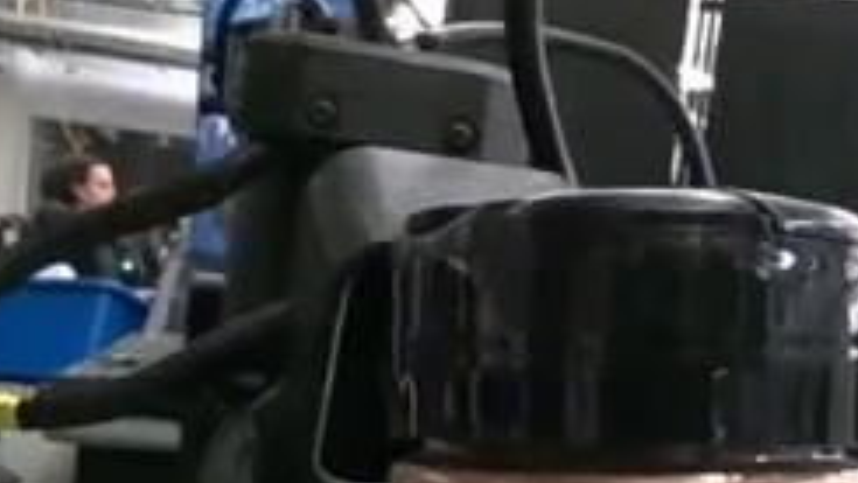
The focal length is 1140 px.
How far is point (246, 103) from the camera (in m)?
0.220
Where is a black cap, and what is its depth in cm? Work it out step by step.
Position in the image: (632, 323)
Edges: (639, 190), (639, 460)
Span in the image = 460 - 190 = 270 px
Physical span ≈ 2.1 cm
Depth = focal length × physical span / span in the image = 1140 × 2.1 / 270 = 8.9 cm
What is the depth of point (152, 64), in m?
5.034
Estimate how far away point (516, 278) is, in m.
0.089
